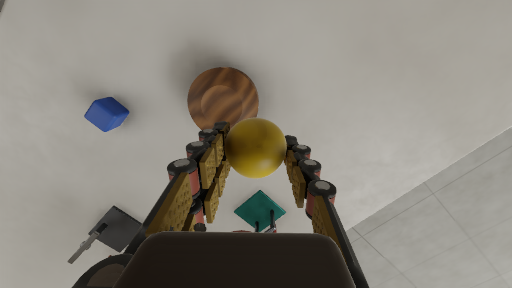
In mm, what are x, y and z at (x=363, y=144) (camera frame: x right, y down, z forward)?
(219, 1, 406)

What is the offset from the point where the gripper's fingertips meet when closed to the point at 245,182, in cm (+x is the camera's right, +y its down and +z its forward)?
(-2.3, 7.8, 27.8)

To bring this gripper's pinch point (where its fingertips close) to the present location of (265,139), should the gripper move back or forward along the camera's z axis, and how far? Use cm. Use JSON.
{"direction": "back", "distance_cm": 2.9}

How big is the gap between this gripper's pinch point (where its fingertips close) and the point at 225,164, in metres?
0.027

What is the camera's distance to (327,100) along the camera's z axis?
374mm

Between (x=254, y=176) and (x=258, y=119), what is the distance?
44mm

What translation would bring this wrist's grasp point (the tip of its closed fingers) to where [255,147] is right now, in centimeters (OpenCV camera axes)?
(0.0, -0.6, -3.0)

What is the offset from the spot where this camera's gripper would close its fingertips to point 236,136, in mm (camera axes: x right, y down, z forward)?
(-14, -14, -24)

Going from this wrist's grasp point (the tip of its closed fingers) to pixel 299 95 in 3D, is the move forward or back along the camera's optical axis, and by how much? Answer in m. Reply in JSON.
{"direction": "forward", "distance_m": 0.203}

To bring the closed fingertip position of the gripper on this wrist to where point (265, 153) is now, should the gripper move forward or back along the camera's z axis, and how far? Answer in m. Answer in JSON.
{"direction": "back", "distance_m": 0.029}

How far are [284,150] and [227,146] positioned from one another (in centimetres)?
4.3

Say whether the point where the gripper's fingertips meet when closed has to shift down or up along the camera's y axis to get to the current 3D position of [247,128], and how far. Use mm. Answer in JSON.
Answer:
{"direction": "up", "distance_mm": 19}

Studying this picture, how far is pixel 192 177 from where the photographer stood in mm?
103

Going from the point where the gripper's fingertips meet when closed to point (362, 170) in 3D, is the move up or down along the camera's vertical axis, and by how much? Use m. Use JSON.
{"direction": "down", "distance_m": 0.049}

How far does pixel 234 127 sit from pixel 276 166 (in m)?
0.044

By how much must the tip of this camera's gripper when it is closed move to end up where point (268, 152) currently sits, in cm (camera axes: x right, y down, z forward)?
(0.9, -0.2, -2.9)

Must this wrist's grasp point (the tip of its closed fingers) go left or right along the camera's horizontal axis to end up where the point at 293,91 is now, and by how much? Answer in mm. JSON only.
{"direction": "right", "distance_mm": 70}

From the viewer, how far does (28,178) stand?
17.90 inches

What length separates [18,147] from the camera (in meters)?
0.425

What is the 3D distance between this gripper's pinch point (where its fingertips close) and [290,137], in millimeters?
34
